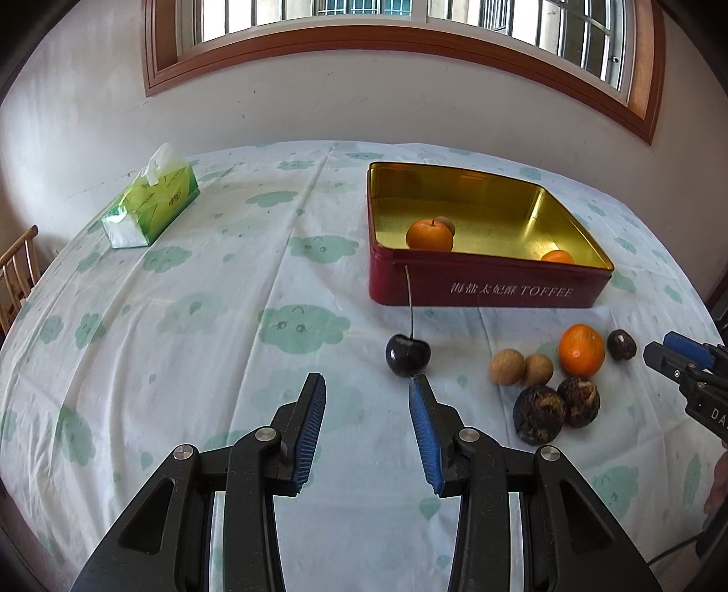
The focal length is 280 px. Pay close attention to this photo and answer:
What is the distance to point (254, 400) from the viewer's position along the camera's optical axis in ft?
0.519

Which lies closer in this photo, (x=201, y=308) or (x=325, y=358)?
(x=325, y=358)

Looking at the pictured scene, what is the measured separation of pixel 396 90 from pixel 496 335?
24.17 inches

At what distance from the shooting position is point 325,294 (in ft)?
0.718

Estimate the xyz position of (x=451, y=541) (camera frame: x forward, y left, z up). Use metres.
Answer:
(0.104, -0.045, -0.122)

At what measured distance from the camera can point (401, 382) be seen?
0.560ft

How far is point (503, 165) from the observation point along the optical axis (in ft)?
1.551

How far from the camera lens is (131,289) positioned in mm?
217

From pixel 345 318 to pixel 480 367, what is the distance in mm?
103

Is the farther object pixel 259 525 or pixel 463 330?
pixel 463 330

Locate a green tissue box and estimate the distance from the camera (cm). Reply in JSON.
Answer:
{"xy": [152, 202], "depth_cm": 25.7}

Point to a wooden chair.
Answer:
[17, 273]

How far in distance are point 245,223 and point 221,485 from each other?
0.289m

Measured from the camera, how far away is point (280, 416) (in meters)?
0.085

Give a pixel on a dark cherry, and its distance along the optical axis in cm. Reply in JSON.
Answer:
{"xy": [406, 355], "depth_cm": 16.3}

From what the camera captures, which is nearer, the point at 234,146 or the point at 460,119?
the point at 460,119

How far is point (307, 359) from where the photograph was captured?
18.0cm

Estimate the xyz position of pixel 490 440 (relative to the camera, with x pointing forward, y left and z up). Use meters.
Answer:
(0.072, -0.038, -0.040)

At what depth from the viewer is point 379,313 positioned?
0.682 ft

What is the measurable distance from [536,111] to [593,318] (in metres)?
0.613

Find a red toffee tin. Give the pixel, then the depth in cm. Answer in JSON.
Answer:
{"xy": [487, 284], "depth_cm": 19.6}
